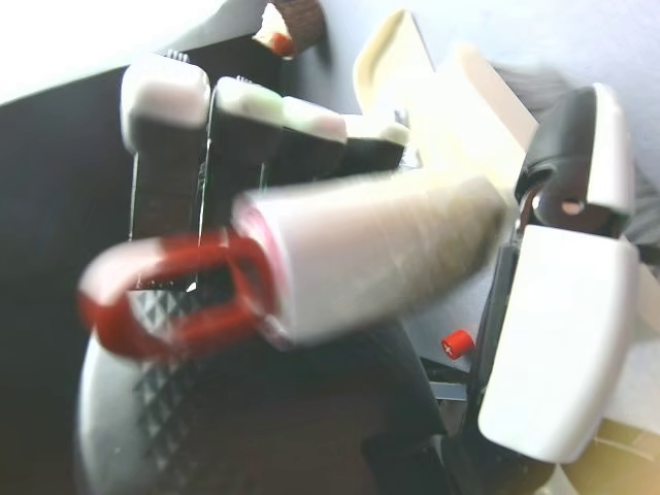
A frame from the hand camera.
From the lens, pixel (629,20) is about 14.4 cm away.
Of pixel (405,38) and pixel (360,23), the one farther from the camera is pixel (360,23).
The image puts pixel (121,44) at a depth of 39.4 cm.
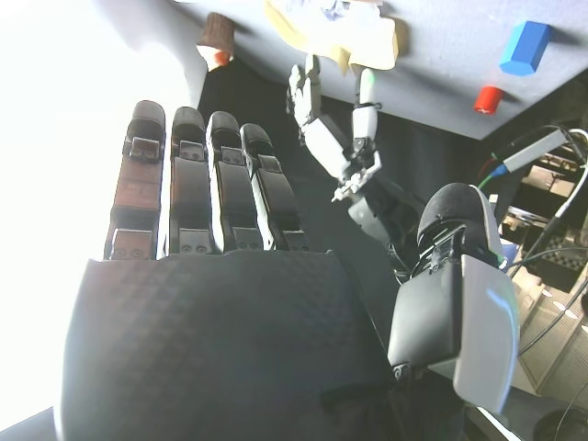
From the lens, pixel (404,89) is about 52.4 cm away.
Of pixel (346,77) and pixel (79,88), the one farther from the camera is pixel (346,77).
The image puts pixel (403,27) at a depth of 33.4 cm.
